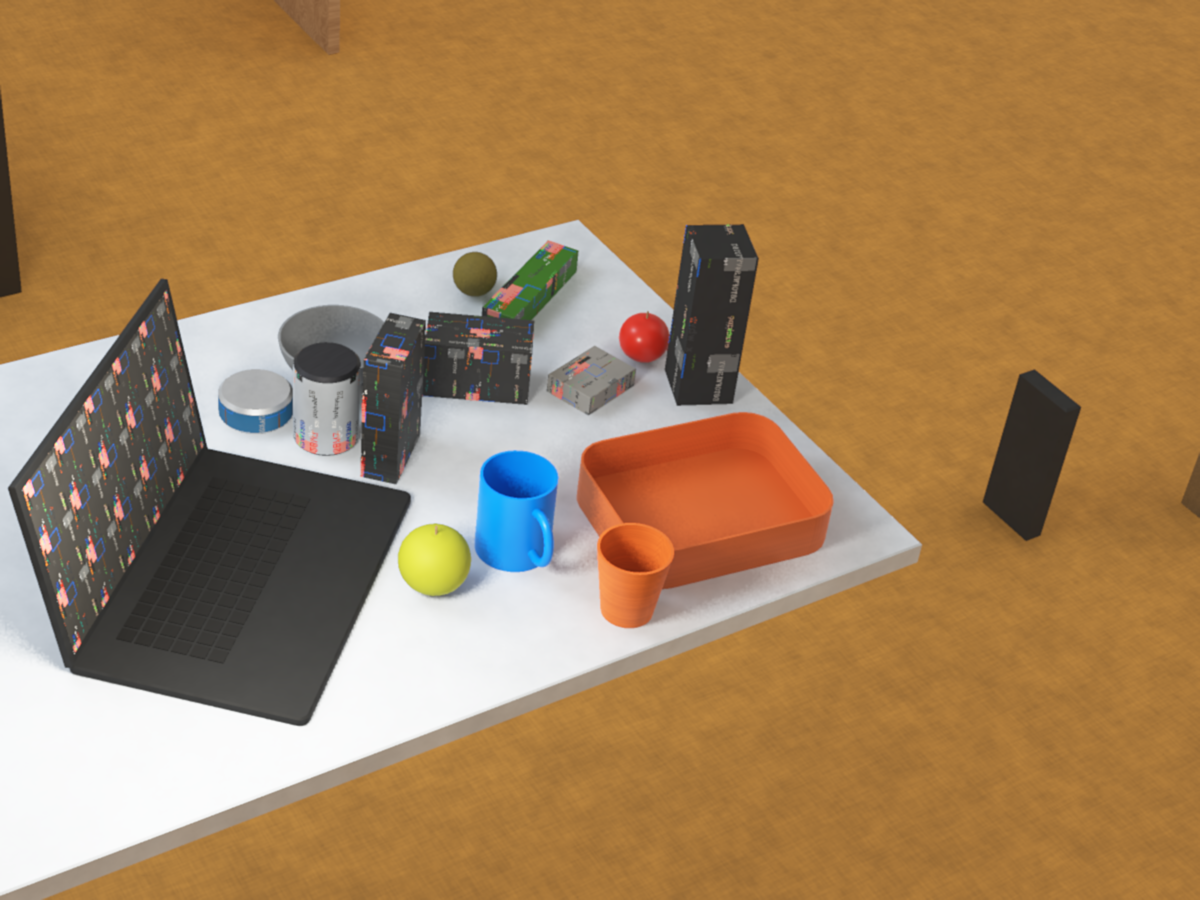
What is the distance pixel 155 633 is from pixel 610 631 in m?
0.459

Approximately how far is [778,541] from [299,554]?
512mm

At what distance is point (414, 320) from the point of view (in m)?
2.126

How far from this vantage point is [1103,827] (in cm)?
306.4

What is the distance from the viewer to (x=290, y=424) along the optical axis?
222.4cm

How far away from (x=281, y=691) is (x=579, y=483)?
1.439ft

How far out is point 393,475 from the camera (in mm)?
2151

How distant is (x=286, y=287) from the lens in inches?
157.50

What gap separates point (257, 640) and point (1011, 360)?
8.084 ft

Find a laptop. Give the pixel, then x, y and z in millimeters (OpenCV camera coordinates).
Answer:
[192,541], at (-427, 96, 2037)

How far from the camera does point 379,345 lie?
6.836ft

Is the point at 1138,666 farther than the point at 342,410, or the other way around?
the point at 1138,666

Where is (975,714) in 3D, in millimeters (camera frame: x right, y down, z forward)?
(624, 440, 3232)

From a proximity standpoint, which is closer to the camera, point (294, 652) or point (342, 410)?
point (294, 652)

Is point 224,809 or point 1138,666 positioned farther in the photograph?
point 1138,666

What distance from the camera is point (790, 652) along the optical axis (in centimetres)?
330.4

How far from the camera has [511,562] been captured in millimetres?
2057

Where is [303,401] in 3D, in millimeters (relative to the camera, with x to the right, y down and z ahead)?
(-327, -53, 2143)
